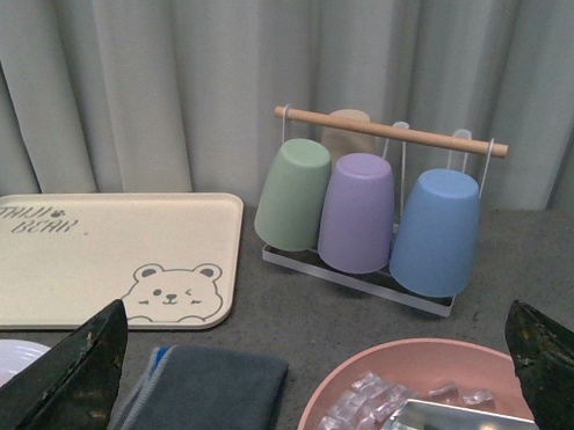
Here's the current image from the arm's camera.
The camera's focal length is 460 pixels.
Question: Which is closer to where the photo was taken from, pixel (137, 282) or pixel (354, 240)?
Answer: pixel (354, 240)

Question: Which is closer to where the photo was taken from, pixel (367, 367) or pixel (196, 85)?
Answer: pixel (367, 367)

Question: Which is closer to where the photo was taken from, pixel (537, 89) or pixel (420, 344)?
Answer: pixel (420, 344)

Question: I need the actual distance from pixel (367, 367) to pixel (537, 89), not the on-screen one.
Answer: 0.485 m

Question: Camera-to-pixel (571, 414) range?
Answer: 0.083 m

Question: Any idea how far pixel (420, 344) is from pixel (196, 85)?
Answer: 0.436 m

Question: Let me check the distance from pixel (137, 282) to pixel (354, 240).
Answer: 0.259 m

